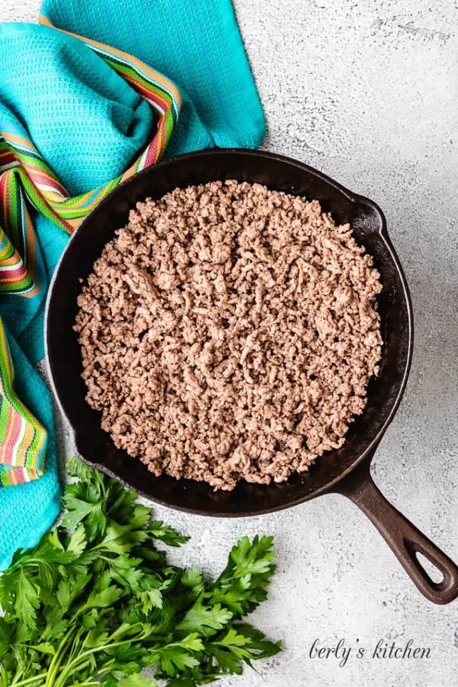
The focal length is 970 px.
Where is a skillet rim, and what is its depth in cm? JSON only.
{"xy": [404, 293], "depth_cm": 79.6}
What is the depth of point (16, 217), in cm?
87.2
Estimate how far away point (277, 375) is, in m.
0.81
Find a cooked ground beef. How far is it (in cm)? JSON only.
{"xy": [229, 335], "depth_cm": 81.1}
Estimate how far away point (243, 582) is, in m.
0.87
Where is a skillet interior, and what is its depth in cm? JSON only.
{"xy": [92, 249], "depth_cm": 82.5}
